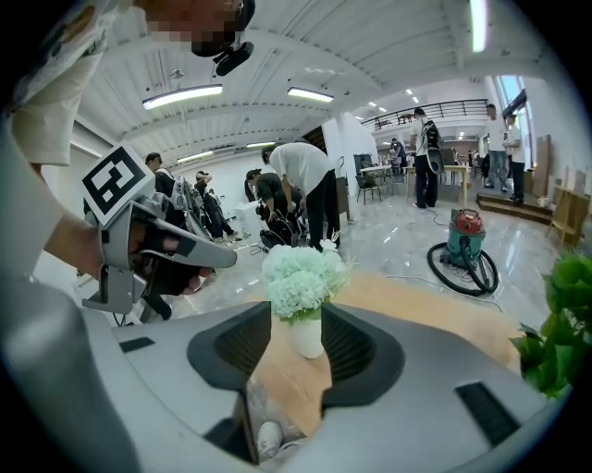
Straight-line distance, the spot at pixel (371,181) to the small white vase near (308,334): 3.441 meters.
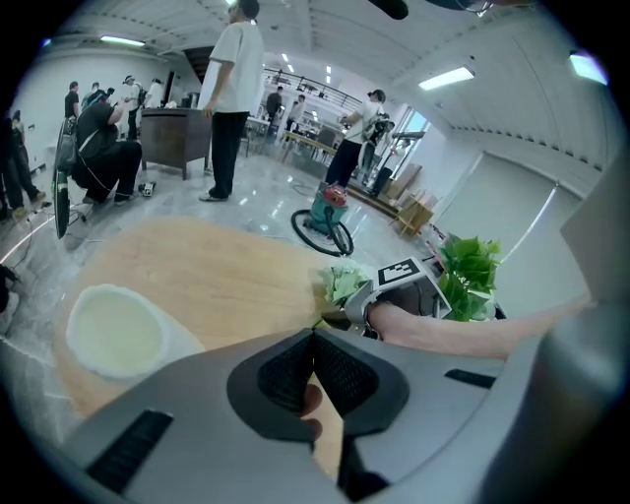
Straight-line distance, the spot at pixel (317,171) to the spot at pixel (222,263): 3.585 meters.
